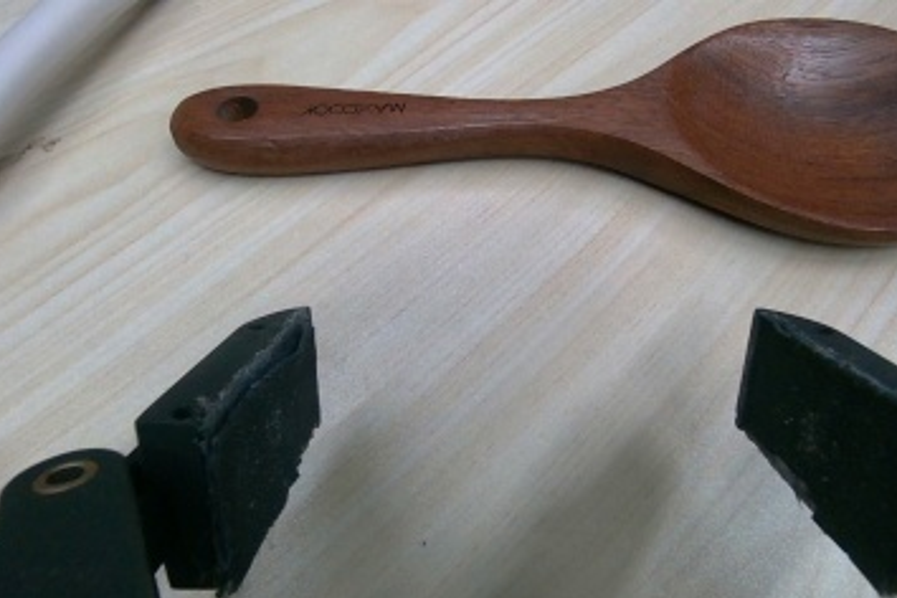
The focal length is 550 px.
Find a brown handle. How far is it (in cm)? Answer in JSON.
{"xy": [254, 130], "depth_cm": 13.6}
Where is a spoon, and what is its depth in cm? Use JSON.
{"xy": [807, 122], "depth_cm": 15.7}
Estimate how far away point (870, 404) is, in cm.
6.9
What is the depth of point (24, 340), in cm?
12.3
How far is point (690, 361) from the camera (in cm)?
12.8
